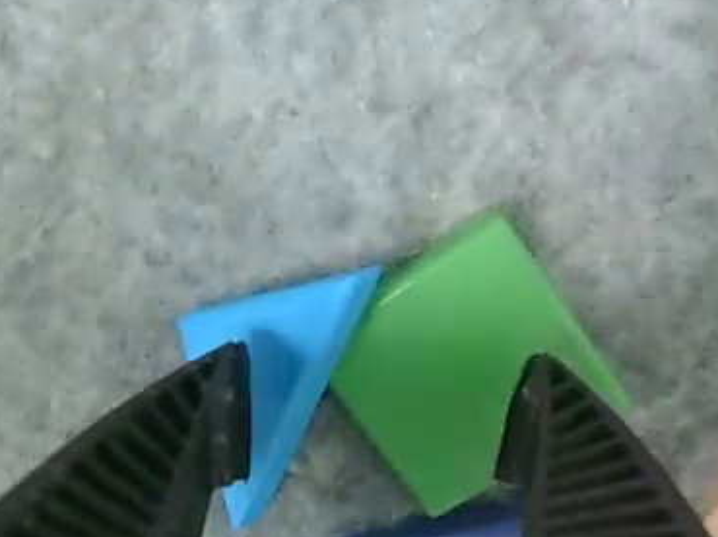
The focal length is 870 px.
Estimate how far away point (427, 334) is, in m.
0.130
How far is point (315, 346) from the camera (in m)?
0.122
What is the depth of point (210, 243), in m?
0.136
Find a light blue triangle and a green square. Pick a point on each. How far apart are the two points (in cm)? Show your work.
Light blue triangle: pixel (295, 328), depth: about 12.3 cm
Green square: pixel (451, 328), depth: about 12.9 cm
Offset across the image: about 2.3 cm
Depth offset = 12.9 - 12.3 = 0.6 cm
Distance = sqrt(offset across the image^2 + depth offset^2) = sqrt(2.3^2 + 0.6^2) = 2.4 cm
